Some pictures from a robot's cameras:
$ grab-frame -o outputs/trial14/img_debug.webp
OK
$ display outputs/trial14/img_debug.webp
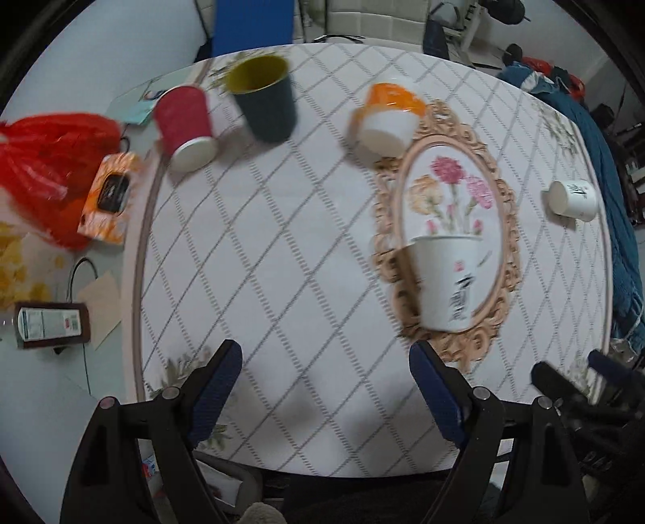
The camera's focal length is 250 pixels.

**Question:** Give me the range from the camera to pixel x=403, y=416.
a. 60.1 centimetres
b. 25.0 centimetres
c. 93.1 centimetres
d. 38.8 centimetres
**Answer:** b

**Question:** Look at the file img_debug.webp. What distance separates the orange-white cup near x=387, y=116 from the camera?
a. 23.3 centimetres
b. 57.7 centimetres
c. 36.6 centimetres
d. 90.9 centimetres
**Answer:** a

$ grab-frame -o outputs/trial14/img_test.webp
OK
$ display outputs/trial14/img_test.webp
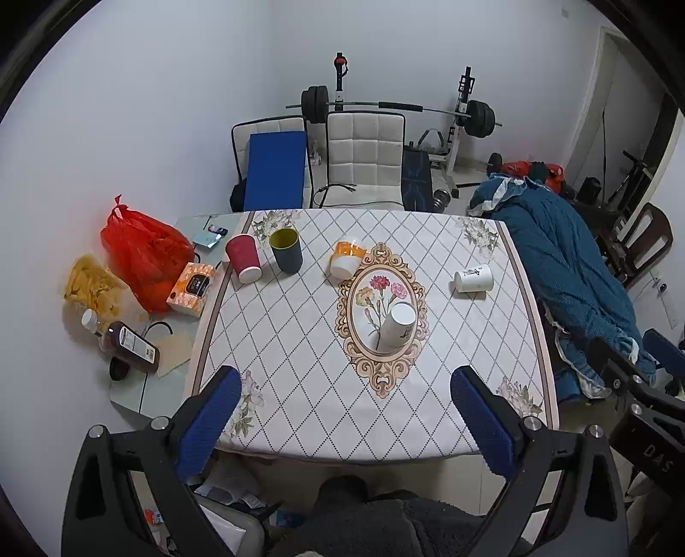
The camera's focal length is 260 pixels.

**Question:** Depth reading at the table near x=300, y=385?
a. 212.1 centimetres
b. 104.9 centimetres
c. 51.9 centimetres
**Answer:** c

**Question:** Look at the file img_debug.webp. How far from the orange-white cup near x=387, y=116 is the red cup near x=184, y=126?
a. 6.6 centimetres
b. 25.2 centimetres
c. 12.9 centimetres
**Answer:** b

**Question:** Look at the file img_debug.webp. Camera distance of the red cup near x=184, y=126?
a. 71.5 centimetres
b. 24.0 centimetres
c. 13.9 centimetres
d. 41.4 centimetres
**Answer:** b

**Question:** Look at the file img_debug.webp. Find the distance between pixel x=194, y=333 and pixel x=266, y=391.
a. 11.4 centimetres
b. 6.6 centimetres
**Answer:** a

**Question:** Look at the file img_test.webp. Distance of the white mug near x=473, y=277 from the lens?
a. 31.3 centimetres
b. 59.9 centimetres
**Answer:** b

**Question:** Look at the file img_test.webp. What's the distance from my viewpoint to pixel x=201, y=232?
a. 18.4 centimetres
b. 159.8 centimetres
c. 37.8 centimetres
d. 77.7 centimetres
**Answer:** d

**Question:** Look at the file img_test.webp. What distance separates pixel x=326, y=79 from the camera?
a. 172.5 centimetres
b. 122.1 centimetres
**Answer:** a

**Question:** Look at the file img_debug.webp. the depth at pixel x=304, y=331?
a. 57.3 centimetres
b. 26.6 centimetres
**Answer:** b

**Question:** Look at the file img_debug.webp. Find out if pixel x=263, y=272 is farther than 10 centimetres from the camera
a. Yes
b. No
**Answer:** a

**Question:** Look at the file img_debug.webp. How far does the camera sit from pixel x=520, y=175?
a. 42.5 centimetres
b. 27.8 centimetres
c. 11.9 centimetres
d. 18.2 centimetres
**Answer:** b

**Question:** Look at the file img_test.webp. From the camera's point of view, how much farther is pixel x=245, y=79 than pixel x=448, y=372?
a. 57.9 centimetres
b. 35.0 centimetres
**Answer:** a

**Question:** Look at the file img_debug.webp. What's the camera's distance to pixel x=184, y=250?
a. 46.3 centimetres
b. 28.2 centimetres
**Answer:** b

